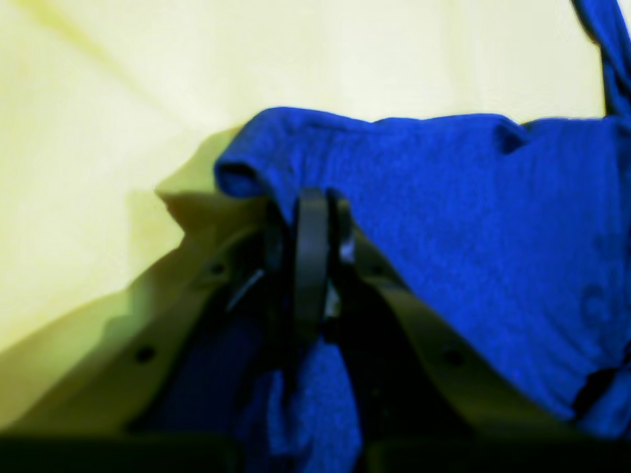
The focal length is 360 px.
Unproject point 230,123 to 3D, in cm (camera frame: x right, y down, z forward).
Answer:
(-3.2, -4.2, 13.2)

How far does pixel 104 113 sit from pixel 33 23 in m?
0.028

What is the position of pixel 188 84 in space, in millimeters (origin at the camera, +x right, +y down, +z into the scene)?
(-44, -53, 123)

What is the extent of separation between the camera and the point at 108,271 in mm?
109

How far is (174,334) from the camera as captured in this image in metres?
0.065

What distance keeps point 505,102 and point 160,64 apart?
22.0 centimetres

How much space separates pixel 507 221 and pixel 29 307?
23.5 centimetres

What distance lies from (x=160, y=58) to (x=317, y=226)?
80 mm

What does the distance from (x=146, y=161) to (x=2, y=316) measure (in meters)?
0.059

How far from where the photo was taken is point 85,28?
105mm

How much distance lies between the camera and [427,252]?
18.0cm

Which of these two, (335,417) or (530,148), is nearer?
(335,417)

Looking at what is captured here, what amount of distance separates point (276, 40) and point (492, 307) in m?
0.182

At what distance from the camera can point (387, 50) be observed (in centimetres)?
17.9

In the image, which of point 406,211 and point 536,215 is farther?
point 536,215

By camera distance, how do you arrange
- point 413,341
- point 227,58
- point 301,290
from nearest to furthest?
point 413,341
point 301,290
point 227,58

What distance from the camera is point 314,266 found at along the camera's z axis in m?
0.093

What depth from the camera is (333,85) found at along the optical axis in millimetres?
159

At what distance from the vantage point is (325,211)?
0.098 metres

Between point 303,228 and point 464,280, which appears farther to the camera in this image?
point 464,280

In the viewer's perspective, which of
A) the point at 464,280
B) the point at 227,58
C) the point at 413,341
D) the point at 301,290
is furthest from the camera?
the point at 464,280

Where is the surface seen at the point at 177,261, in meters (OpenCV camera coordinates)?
(-0.046, 0.009, 0.119)

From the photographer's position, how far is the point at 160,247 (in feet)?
0.386
